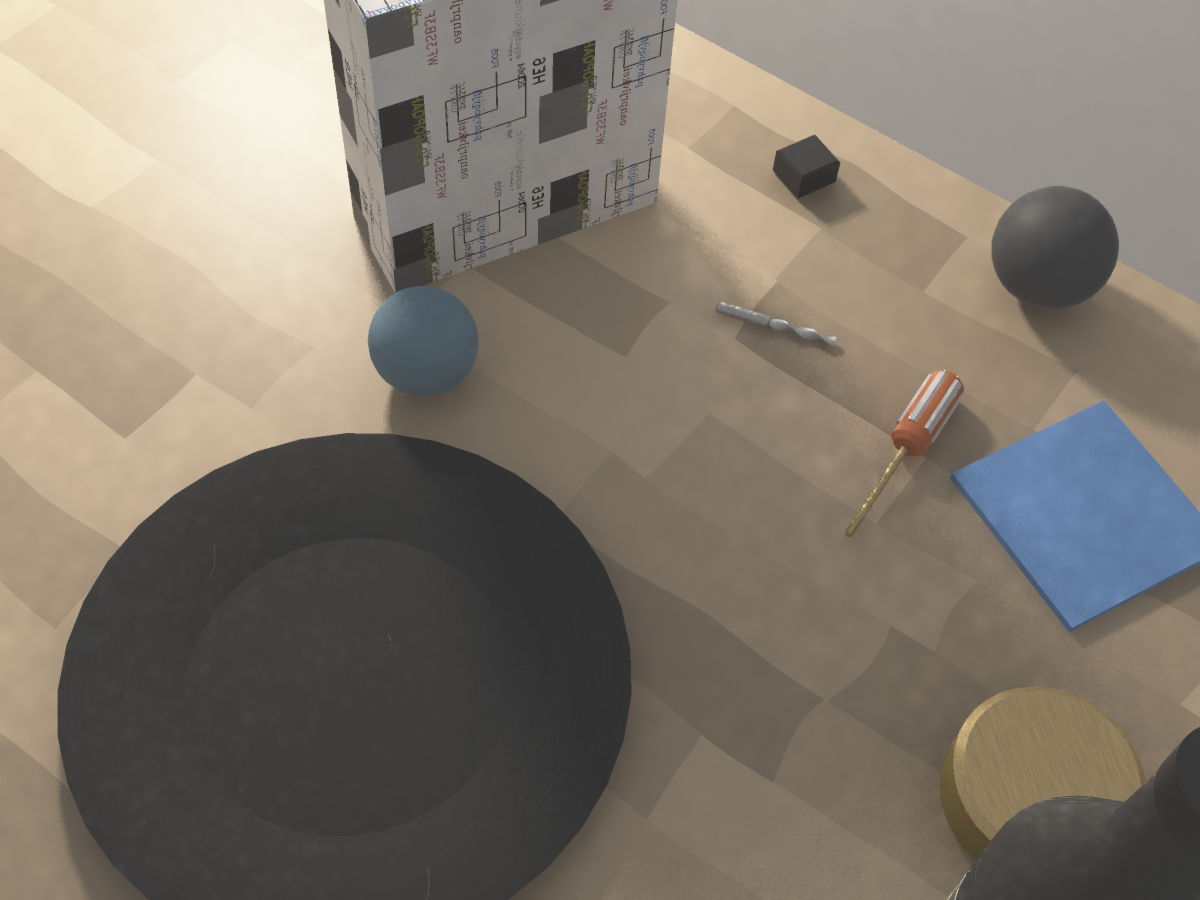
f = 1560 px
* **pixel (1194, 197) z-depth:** 114 cm
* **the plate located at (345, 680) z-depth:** 73 cm
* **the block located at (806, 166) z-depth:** 89 cm
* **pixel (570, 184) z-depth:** 85 cm
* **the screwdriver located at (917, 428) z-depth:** 80 cm
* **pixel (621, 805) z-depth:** 70 cm
